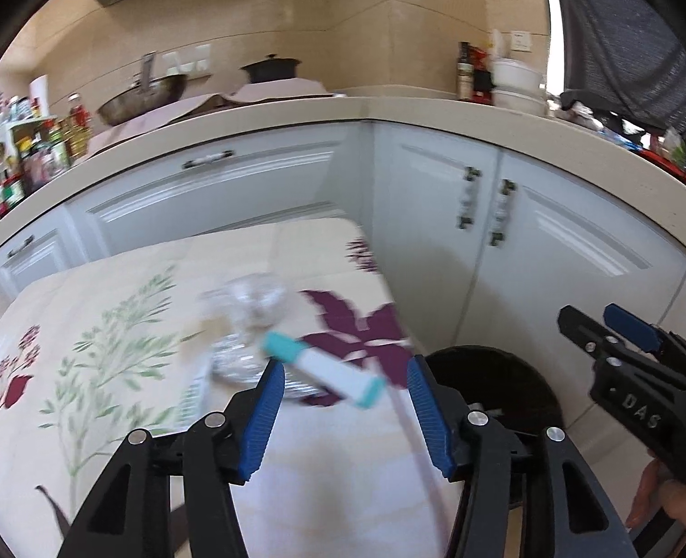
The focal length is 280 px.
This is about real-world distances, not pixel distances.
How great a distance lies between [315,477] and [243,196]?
628 millimetres

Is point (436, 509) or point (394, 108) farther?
point (394, 108)

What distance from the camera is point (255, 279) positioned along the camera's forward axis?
0.22 metres

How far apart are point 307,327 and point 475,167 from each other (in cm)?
40.5

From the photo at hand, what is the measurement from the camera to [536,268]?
1.208 feet

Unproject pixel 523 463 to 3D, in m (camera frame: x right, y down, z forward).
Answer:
(0.055, 0.055, 0.058)

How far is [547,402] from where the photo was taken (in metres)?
0.32

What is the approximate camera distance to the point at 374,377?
175 mm

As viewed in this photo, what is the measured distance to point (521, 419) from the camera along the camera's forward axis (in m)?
0.36

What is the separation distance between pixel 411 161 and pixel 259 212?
1.260 feet

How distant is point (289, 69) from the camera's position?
698 mm

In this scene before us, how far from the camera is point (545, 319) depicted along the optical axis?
0.37 metres

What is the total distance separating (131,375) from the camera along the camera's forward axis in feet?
0.57

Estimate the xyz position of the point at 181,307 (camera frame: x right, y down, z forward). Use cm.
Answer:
(-16.1, 2.6, 24.5)

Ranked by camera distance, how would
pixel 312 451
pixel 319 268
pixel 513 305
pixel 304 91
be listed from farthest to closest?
pixel 304 91, pixel 513 305, pixel 319 268, pixel 312 451

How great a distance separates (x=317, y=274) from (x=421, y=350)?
0.60m

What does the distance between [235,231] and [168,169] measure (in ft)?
1.06

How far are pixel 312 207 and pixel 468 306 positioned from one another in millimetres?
463

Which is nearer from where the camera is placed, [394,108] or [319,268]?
[319,268]

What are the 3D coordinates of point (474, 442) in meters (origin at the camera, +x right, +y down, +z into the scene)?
(0.039, 0.047, 0.065)

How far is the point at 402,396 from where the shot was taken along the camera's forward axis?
0.539 ft

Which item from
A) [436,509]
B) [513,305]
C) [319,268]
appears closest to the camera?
[436,509]

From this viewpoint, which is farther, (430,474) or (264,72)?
(264,72)
